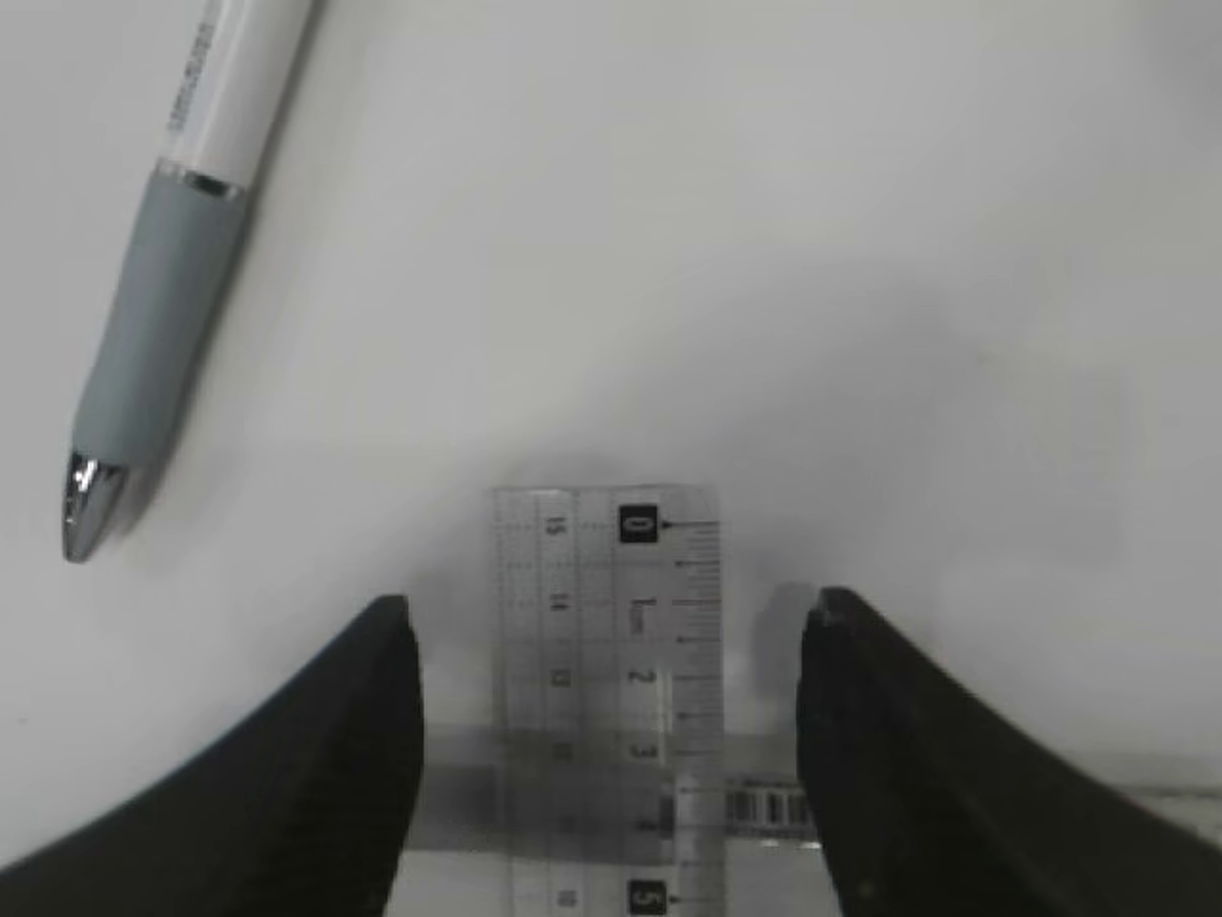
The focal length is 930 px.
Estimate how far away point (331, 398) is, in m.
0.132
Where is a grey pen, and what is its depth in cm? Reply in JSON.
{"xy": [184, 247], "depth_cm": 12.1}
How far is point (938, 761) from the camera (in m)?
0.079
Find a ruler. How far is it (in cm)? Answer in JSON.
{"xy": [608, 574], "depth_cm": 12.3}
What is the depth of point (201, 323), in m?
0.127
